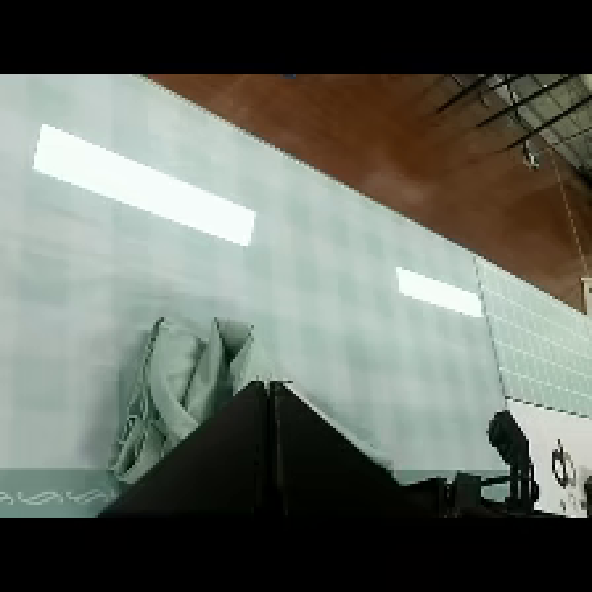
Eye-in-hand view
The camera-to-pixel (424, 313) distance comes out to thirty-five inches.
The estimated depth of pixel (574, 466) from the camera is forty-three inches.
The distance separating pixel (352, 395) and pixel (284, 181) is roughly ten inches.
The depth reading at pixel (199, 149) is twenty-five inches.
